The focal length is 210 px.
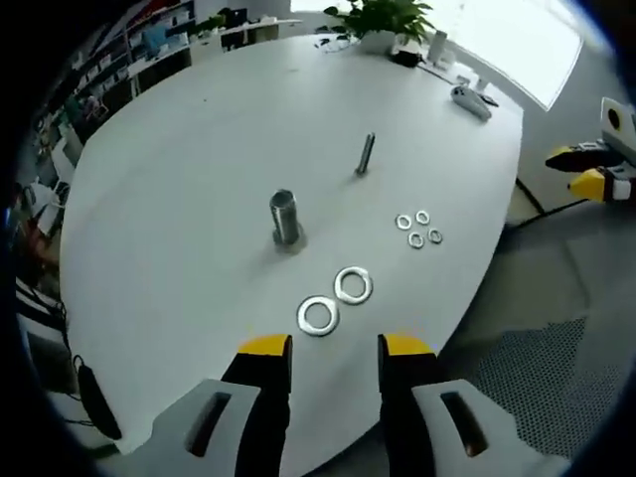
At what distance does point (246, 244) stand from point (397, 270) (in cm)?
15.0

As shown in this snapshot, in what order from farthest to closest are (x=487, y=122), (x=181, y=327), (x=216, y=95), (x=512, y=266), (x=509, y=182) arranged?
(x=487, y=122) → (x=216, y=95) → (x=509, y=182) → (x=512, y=266) → (x=181, y=327)

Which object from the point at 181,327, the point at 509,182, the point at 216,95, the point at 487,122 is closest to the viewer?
the point at 181,327

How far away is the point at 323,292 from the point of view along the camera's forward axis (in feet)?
0.601

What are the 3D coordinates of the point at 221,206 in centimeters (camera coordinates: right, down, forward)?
(-12.5, -4.1, 21.1)

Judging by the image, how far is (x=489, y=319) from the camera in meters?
0.185

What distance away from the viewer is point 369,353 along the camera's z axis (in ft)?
0.537

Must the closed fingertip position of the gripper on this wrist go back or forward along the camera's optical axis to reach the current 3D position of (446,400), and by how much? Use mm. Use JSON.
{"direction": "back", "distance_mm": 75}

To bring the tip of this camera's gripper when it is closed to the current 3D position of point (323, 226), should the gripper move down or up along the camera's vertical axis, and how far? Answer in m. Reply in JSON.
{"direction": "up", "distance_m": 0.067}

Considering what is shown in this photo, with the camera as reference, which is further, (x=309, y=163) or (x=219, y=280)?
(x=309, y=163)

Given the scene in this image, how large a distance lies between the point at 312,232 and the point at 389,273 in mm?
85

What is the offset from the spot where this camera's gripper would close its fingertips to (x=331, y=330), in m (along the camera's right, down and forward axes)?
(0.002, 0.024, 0.045)

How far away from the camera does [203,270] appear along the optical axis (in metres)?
0.179

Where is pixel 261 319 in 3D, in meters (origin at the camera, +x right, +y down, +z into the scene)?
(-0.061, 0.067, 0.168)

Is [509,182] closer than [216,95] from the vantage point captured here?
Yes

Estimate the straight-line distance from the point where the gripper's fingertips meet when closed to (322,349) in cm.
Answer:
5.5

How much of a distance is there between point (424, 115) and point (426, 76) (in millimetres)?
415

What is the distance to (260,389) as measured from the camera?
5.8cm

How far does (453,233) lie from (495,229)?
91 millimetres

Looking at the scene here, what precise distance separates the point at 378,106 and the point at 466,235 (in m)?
0.285

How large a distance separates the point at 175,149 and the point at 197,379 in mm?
331

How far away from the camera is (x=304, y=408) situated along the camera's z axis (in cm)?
13.7

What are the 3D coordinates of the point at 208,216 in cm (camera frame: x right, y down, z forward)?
(-13.8, -3.0, 20.5)

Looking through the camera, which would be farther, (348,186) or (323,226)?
(348,186)

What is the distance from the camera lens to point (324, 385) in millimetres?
149

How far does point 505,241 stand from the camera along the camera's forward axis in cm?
23.8

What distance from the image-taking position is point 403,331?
0.570 ft
